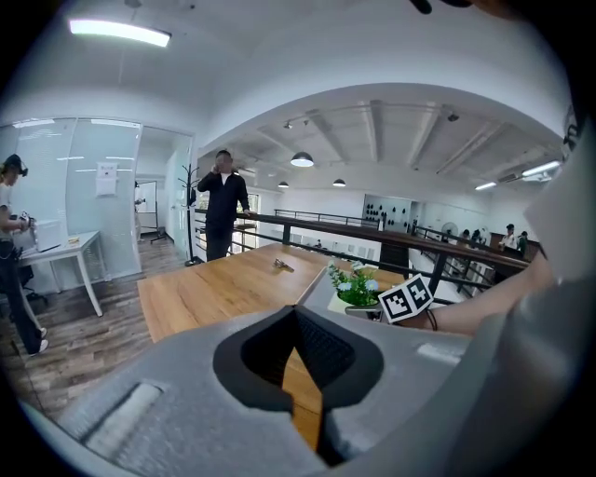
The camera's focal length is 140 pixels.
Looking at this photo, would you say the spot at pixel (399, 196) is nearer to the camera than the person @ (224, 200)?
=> Nope.
